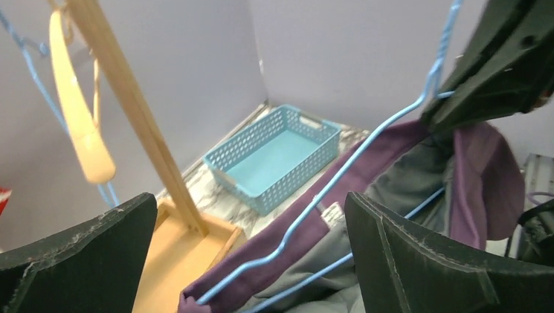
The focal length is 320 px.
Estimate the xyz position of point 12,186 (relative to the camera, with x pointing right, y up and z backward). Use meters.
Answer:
(-0.474, -0.055, -0.555)

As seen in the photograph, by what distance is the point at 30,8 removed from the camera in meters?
0.505

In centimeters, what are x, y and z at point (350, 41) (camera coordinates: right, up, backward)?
(18.8, 29.5, -82.9)

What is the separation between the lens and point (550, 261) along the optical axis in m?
0.465

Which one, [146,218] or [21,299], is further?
[146,218]

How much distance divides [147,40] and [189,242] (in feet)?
1.482

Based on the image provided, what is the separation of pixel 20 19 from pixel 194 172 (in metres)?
0.499

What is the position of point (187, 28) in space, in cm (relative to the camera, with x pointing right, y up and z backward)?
(-21.7, 31.0, -77.4)

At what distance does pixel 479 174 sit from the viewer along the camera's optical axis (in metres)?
0.285

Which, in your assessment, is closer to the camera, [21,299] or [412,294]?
[21,299]

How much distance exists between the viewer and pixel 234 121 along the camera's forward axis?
1.028 meters

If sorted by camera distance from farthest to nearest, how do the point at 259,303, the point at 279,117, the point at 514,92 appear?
the point at 279,117, the point at 514,92, the point at 259,303

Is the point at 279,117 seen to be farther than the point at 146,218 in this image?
Yes

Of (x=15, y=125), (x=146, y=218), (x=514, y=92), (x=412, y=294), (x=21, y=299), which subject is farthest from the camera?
(x=15, y=125)

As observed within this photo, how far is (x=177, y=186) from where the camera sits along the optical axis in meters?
0.594

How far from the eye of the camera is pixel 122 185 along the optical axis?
2.463 ft

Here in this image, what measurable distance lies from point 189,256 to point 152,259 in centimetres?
8.3

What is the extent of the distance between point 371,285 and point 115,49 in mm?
450

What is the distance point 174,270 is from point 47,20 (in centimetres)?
50.8

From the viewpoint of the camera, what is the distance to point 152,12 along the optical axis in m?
0.685

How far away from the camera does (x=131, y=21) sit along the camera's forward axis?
65.3 centimetres

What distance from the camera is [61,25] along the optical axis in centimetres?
34.5

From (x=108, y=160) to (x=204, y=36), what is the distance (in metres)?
0.618
